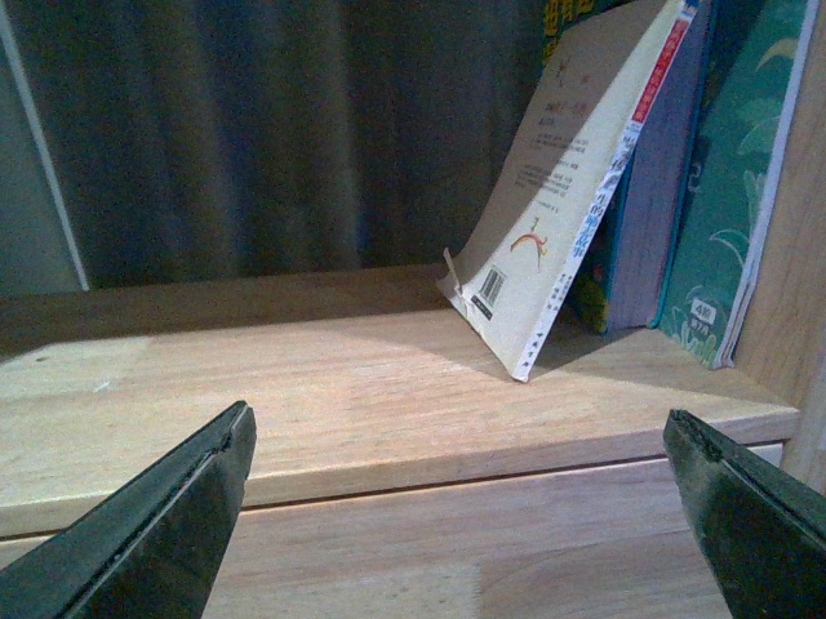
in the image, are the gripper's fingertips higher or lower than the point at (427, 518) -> The gripper's fingertips are higher in the image.
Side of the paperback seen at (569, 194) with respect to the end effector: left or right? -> The paperback seen at (569, 194)? right.
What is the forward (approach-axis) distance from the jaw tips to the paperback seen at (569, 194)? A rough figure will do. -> Estimated 20 cm.
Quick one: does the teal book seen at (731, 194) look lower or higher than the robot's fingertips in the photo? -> In the photo, the teal book seen at (731, 194) appears higher than the robot's fingertips.
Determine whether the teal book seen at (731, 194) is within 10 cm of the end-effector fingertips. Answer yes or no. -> No
